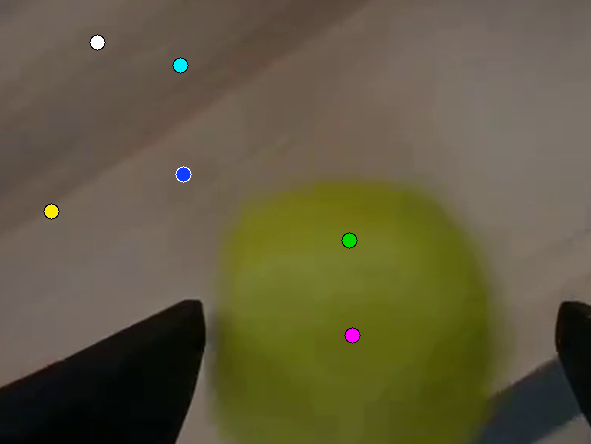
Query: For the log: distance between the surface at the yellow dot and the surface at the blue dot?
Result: Approx. 4.1 centimeters
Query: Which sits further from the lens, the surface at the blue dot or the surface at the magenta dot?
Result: The surface at the blue dot
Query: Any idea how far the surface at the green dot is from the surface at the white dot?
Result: Approx. 9.0 centimeters
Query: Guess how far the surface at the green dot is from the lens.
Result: Approx. 11.6 centimeters
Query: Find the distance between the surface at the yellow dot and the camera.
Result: Approx. 15.5 centimeters
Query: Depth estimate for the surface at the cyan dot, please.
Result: Approx. 14.4 centimeters
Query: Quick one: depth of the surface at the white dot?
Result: Approx. 14.4 centimeters
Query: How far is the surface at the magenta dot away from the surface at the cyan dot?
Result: Approx. 8.9 centimeters
